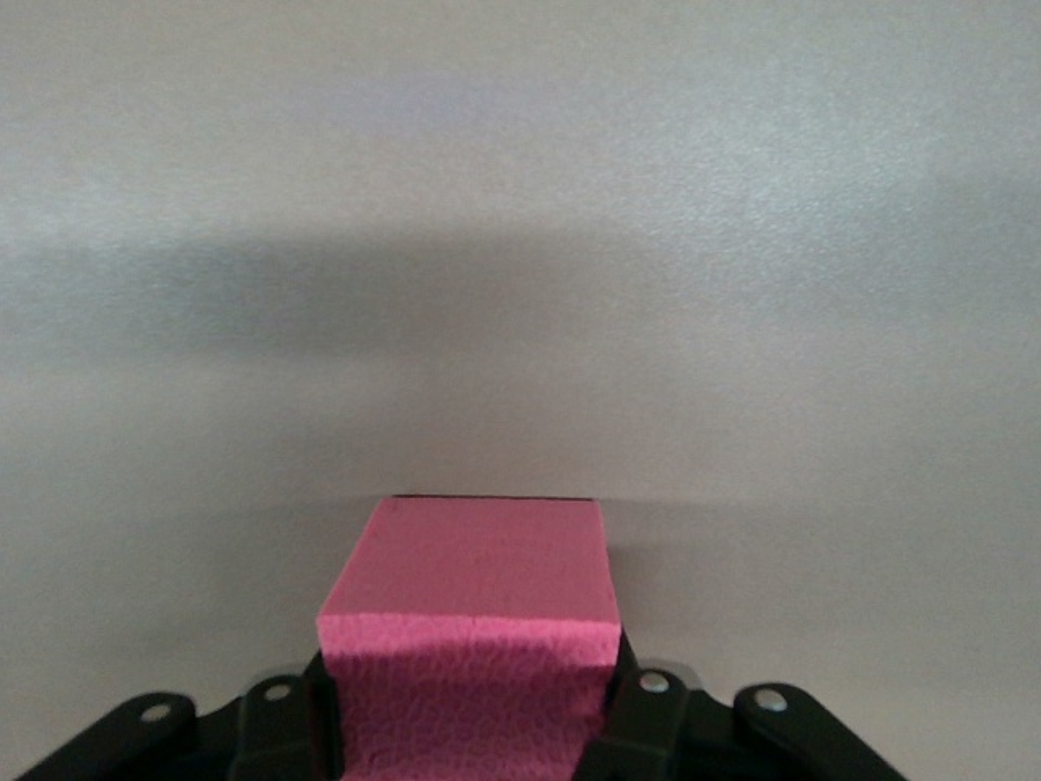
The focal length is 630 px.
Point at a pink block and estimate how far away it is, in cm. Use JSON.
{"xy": [472, 627], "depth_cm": 11.9}
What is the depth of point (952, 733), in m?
0.19
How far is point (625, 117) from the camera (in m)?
0.15
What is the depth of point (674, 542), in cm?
17.4
